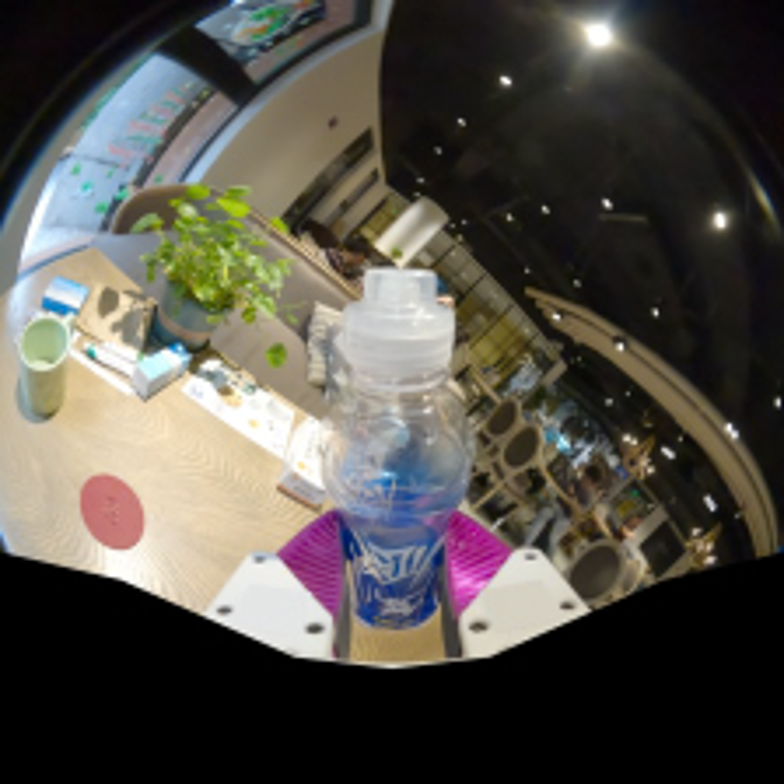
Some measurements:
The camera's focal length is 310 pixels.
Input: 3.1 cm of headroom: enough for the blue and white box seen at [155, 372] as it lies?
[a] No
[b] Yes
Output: [a]
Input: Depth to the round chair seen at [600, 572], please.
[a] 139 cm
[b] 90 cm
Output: [a]
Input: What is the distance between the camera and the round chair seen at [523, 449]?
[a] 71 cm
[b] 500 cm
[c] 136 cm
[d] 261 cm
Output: [d]
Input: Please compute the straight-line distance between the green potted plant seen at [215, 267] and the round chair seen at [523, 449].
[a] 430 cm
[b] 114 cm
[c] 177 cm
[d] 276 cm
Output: [d]
